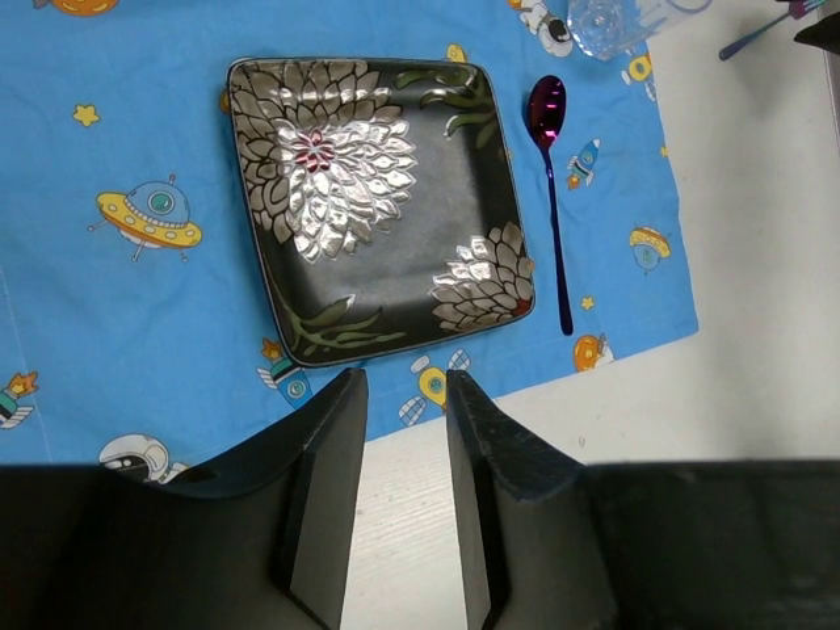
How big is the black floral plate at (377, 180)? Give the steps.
Actual size ≈ 19.5 cm
Edges: (350, 59), (414, 346)
Apparent size = √((414 - 350)² + (346 - 59)²) = 294 px
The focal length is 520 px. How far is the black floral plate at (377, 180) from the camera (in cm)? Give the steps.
Depth = focal length · actual size / apparent size = 520 · 19.5 / 294 = 34.5 cm
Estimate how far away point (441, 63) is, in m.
0.36
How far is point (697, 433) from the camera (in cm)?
49.2
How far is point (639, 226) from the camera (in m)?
0.47
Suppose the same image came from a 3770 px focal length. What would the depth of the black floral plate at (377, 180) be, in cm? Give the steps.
Depth = focal length · actual size / apparent size = 3770 · 19.5 / 294 = 250.1 cm
